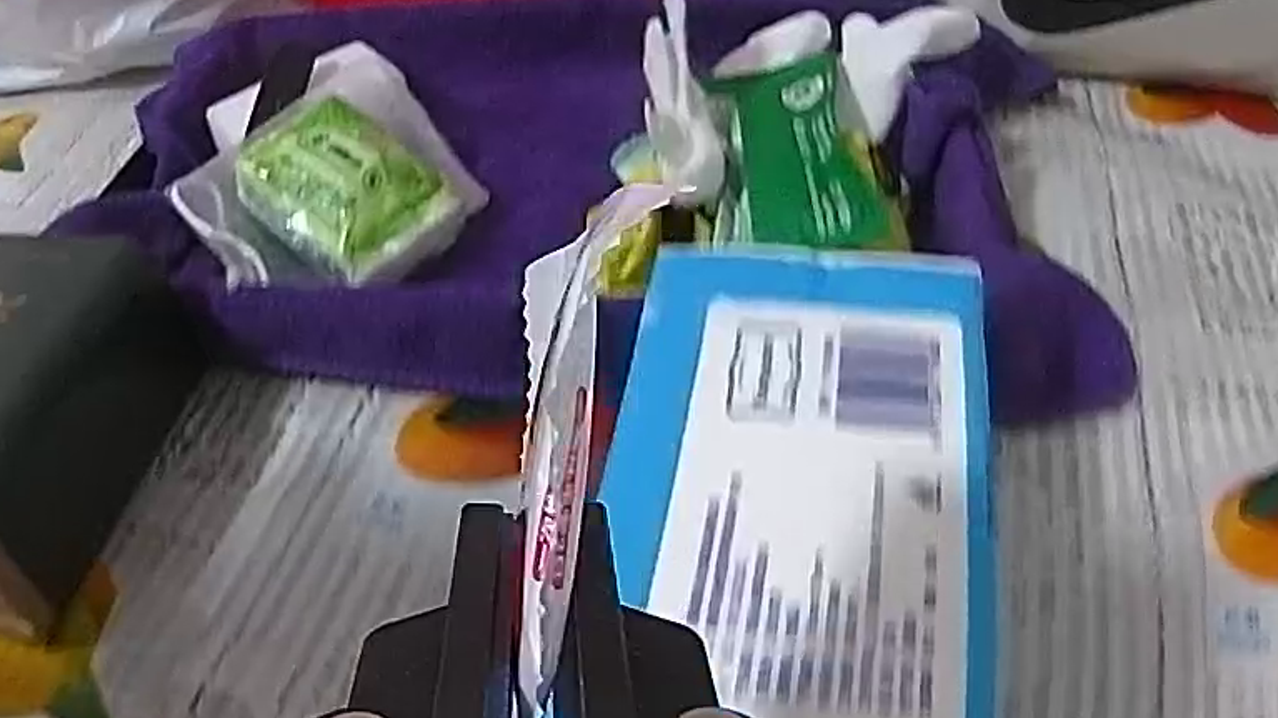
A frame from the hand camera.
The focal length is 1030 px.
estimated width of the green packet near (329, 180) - 56 mm
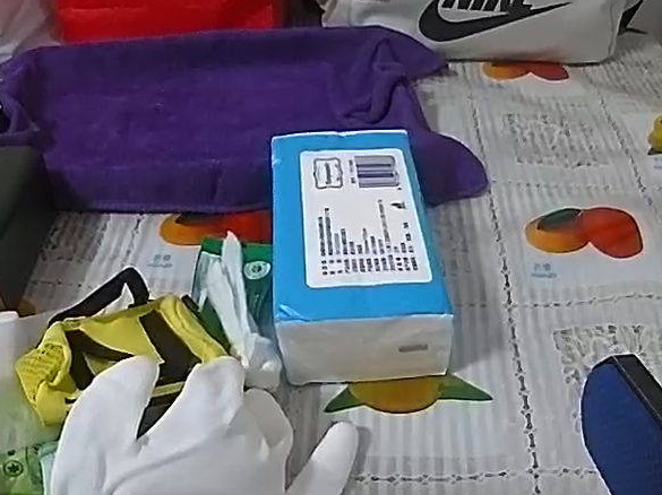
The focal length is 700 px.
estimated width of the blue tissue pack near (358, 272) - 87 mm
